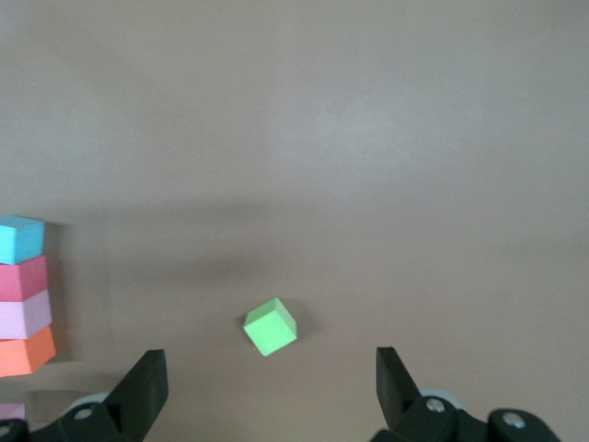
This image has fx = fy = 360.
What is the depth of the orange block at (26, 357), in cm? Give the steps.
Actual size ≈ 5.5 cm
Edges: (21, 340), (31, 372)
Apparent size = √((31 - 21)² + (372 - 340)²) = 34 px
Depth = focal length · actual size / apparent size = 360 · 5.5 / 34 = 58.2 cm
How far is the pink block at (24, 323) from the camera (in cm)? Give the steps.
Actual size ≈ 6.0 cm
Edges: (22, 302), (27, 338)
Apparent size = √((27 - 22)² + (338 - 302)²) = 36 px
Depth = focal length · actual size / apparent size = 360 · 6.0 / 36 = 60.0 cm
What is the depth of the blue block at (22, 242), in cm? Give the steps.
Actual size ≈ 7.2 cm
Edges: (22, 217), (22, 261)
Apparent size = 261 - 217 = 44 px
Depth = focal length · actual size / apparent size = 360 · 7.2 / 44 = 58.9 cm
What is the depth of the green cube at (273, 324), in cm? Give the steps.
Actual size ≈ 7.5 cm
Edges: (250, 338), (291, 315)
Apparent size = √((291 - 250)² + (338 - 315)²) = 47 px
Depth = focal length · actual size / apparent size = 360 · 7.5 / 47 = 57.4 cm
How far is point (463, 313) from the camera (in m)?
0.616
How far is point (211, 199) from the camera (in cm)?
58.4
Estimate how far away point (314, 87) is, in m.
0.555
